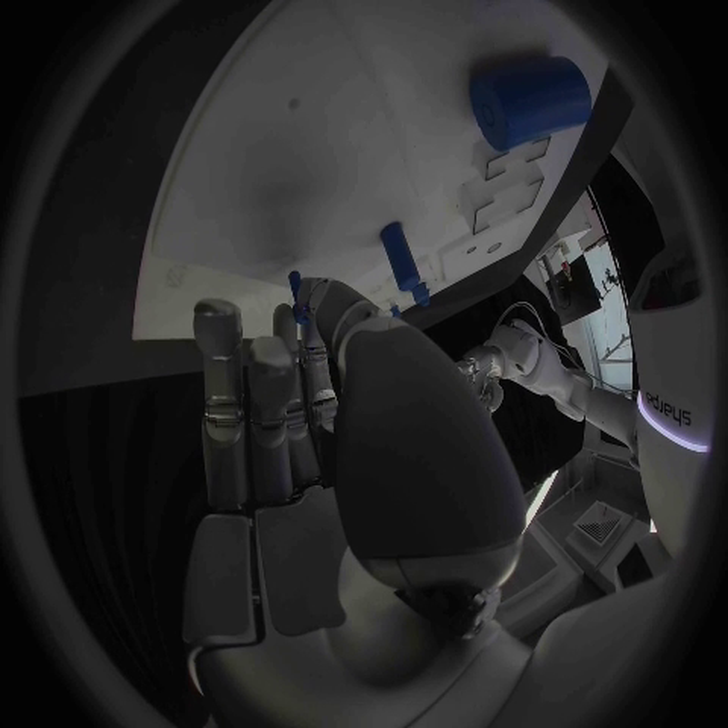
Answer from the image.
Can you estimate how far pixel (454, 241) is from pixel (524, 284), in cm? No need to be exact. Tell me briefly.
Pixel (454, 241) lies at a distance from pixel (524, 284) of about 143 cm.
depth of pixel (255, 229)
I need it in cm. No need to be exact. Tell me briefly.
Measured from the camera, pixel (255, 229) is 8 cm away.
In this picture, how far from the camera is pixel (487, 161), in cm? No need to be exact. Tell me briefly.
Pixel (487, 161) sits 9 cm from the camera.
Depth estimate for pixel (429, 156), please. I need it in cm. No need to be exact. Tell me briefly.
The depth of pixel (429, 156) is 9 cm.
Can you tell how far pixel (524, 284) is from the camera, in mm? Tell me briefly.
From the lens, pixel (524, 284) is about 1113 mm away.
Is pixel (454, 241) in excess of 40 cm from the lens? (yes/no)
No.
